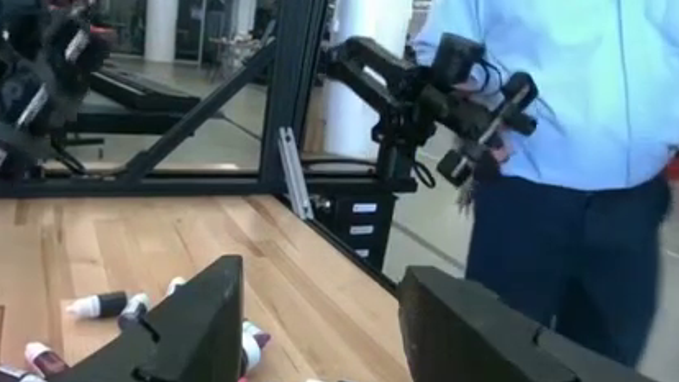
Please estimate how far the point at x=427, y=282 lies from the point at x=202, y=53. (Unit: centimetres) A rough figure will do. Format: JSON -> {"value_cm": 339}
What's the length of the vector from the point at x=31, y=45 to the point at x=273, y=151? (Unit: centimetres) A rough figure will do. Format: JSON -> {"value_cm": 35}
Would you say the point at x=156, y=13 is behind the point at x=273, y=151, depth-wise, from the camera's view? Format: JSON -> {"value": true}
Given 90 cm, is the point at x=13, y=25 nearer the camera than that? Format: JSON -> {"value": true}
